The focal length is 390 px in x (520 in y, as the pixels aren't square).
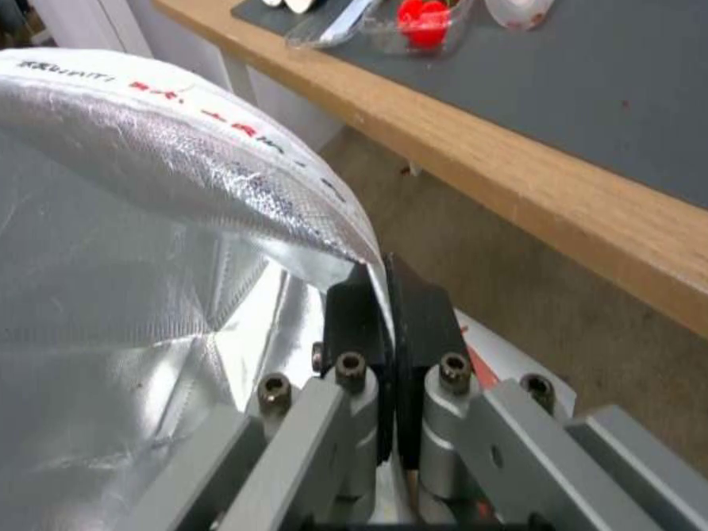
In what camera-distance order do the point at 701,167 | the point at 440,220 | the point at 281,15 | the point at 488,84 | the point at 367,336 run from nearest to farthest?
the point at 367,336 < the point at 701,167 < the point at 488,84 < the point at 281,15 < the point at 440,220

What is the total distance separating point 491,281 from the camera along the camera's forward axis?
108.3 centimetres

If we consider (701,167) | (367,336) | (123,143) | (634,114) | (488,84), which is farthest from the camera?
(488,84)

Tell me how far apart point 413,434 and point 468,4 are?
0.305m

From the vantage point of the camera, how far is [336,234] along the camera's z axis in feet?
0.405

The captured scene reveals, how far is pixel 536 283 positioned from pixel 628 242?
930 mm

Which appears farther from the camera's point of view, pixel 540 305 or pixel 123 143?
pixel 540 305

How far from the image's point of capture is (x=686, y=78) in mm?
236

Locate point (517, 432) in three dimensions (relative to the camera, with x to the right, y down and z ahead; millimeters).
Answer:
(30, 23, 72)

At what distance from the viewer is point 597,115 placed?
240 mm

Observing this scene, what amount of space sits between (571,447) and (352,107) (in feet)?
0.972

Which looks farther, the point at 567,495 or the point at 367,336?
the point at 367,336

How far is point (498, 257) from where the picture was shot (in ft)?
3.672

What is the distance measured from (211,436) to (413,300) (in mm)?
62

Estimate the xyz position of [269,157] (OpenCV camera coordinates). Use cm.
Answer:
(-2.7, -2.6, 12.4)

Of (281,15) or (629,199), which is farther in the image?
(281,15)

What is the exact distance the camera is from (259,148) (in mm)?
125

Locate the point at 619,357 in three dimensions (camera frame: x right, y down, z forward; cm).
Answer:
(61.0, 15.9, 88.9)

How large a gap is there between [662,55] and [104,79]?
0.320m

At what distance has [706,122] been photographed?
214mm

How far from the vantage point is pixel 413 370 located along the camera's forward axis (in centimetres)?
9.4

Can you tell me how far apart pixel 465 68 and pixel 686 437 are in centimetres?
83.1

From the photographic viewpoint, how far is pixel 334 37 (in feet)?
1.267
